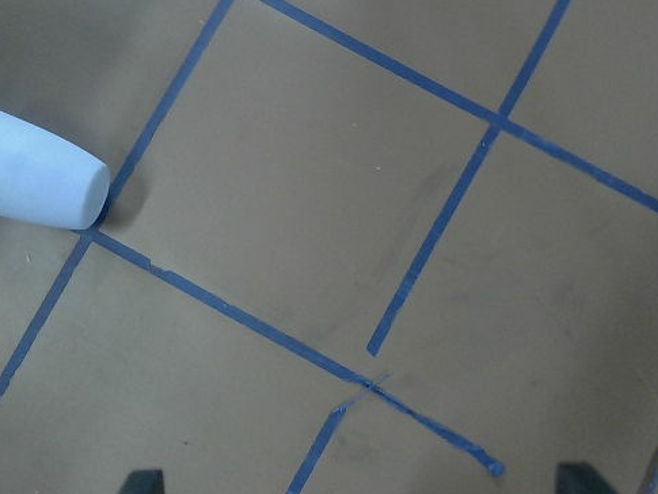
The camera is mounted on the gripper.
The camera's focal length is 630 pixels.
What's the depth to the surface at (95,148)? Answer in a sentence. That's 50.9 cm.
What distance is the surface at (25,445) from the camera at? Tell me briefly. Somewhere near 49.3 cm.
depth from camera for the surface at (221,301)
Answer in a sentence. Its depth is about 50.2 cm.
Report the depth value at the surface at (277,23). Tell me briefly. 51.7 cm.
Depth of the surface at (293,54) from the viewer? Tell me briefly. Estimated at 51.5 cm.
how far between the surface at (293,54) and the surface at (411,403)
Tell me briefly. Close to 29.7 cm.
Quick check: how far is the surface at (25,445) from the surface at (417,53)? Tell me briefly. Just about 44.7 cm.
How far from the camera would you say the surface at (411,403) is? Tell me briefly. Estimated at 50.0 cm.
